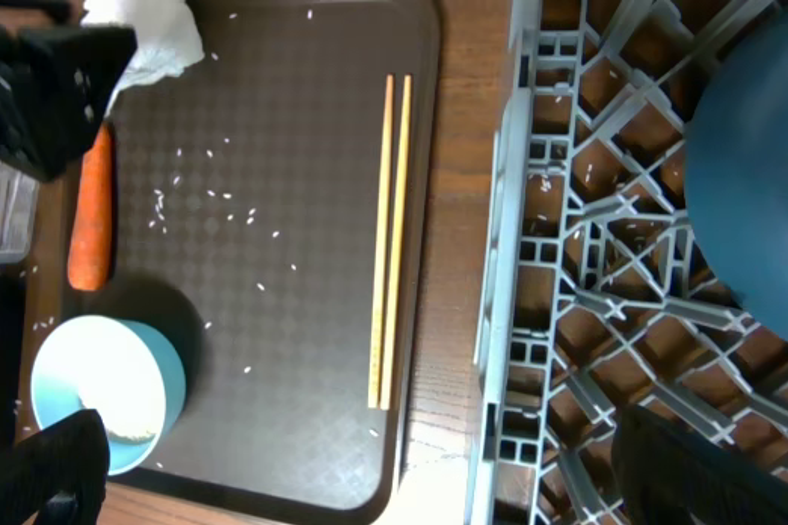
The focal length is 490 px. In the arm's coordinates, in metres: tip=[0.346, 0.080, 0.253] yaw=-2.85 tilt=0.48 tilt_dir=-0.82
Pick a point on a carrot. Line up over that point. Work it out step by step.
Carrot: pixel (88, 264)
Going straight down, the gripper lands at: (448, 318)
Error right in the picture ≈ -0.281 m
Error up in the picture ≈ 0.037 m
Picture right, in the arm's axes = (cos(yaw), sin(yaw)) = (cos(-2.85), sin(-2.85)) = (-0.958, -0.287)
Picture up, in the arm's axes = (-sin(yaw), cos(yaw)) = (0.287, -0.958)
Move = error right × picture right + error up × picture up = -0.281 × (-0.958, -0.287) + 0.037 × (0.287, -0.958) = (0.280, 0.045) m
New position = tip + move = (0.346, 0.080) + (0.280, 0.045) = (0.626, 0.125) m
Length of the move = √(0.280² + 0.045²) = 0.284 m
Lined up already (within 0.02 m)? 0.284 ≥ 0.02, so no
